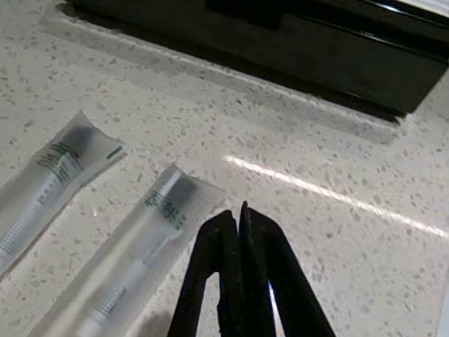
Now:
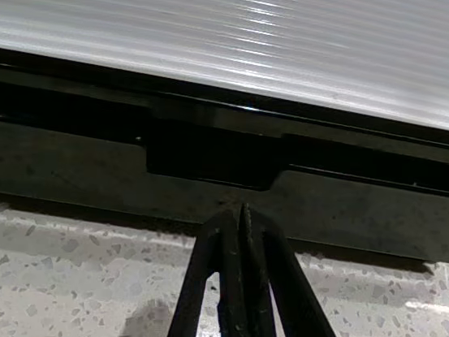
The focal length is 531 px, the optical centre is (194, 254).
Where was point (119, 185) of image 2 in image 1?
[189, 19]
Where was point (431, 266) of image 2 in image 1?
[400, 119]
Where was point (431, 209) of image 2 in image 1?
[384, 58]
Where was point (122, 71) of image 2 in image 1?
out of view
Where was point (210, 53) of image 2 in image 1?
out of view
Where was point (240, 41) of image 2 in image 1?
out of view
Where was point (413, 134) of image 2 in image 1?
out of view
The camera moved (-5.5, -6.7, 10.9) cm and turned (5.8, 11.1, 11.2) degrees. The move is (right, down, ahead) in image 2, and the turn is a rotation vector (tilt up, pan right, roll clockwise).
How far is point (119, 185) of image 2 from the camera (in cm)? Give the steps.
Same point in image 1: (189, 19)
Lens distortion: small
Without the rotation = (189, 19) rotated by (-5.8, -11.1, -11.2) degrees = (47, 90)
Disparity in y = 90 − 185 = -95 px
Pixels from centre = 90 − 254 = -164 px
Depth = (focal length × move down − pixels from centre × move ahead) / disparity = (531 × (-6.7) − (-164) × 10.9) / (-95) = (-3557.7 − (-1787.6)) / (-95) = -1770.1 / (-95) = 18.6 cm
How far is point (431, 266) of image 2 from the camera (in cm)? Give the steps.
Same point in image 1: (400, 119)
Lens distortion: small
Without the rotation = (400, 119) rotated by (-5.8, -11.1, -11.2) degrees = (264, 155)
Disparity in x = 264 − 431 = -167 px
Pixels from centre = 264 − 194 = 70 px
Depth = (focal length × move right − pixels from centre × move ahead) / disparity = (531 × (-5.5) − 70 × 10.9) / (-167) = (-2920.5 − 763) / (-167) = -3683.5 / (-167) = 22.1 cm
